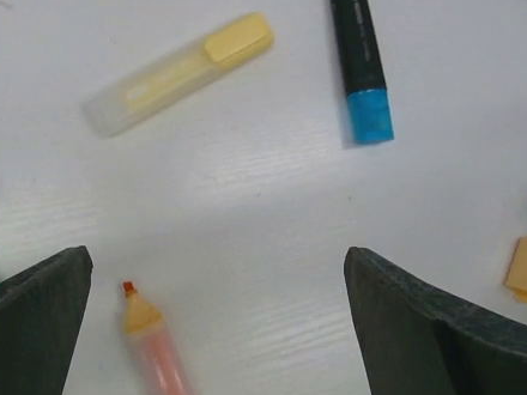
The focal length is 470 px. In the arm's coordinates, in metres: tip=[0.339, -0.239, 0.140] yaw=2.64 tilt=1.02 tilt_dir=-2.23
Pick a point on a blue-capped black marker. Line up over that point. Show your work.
Blue-capped black marker: at (364, 80)
Going straight down, the gripper lands at: (174, 257)
Gap right in the image ≈ 0.115 m
Gap up in the image ≈ 0.108 m
Image right, in the arm's axes = (cos(yaw), sin(yaw)) = (cos(2.64), sin(2.64)) = (-0.877, 0.481)
Image up, in the arm's axes = (-sin(yaw), cos(yaw)) = (-0.481, -0.877)
Move = gap right × image right + gap up × image up = 0.115 × (-0.877, 0.481) + 0.108 × (-0.481, -0.877) = (-0.153, -0.039) m
Goal = tip + move = (0.339, -0.239) + (-0.153, -0.039) = (0.186, -0.278) m
Length of the move = √((-0.153)² + (-0.039)²) = 0.158 m
Lined up to begin with (within 0.02 m)? 0.158 ≥ 0.02, so no
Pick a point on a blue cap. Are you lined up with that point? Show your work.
Blue cap: at (369, 107)
Going straight down, the gripper lands at: (174, 257)
Gap right in the image ≈ 0.119 m
Gap up in the image ≈ 0.091 m
Image right, in the arm's axes = (cos(yaw), sin(yaw)) = (cos(2.64), sin(2.64)) = (-0.877, 0.481)
Image up, in the arm's axes = (-sin(yaw), cos(yaw)) = (-0.481, -0.877)
Move = gap right × image right + gap up × image up = 0.119 × (-0.877, 0.481) + 0.091 × (-0.481, -0.877) = (-0.148, -0.023) m
Goal = tip + move = (0.339, -0.239) + (-0.148, -0.023) = (0.191, -0.262) m
Length of the move = √((-0.148)² + (-0.023)²) = 0.150 m
Lined up (within 0.02 m)? 0.150 ≥ 0.02, so no
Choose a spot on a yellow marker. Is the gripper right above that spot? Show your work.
Yellow marker: at (186, 71)
Going straight down, the gripper lands at: (174, 257)
Gap right in the image ≈ 0.004 m
Gap up in the image ≈ 0.105 m
Image right, in the arm's axes = (cos(yaw), sin(yaw)) = (cos(2.64), sin(2.64)) = (-0.877, 0.481)
Image up, in the arm's axes = (-sin(yaw), cos(yaw)) = (-0.481, -0.877)
Move = gap right × image right + gap up × image up = 0.004 × (-0.877, 0.481) + 0.105 × (-0.481, -0.877) = (-0.054, -0.090) m
Goal = tip + move = (0.339, -0.239) + (-0.054, -0.090) = (0.285, -0.329) m
Length of the move = √((-0.054)² + (-0.090)²) = 0.105 m
Lined up (within 0.02 m)? 0.105 ≥ 0.02, so no
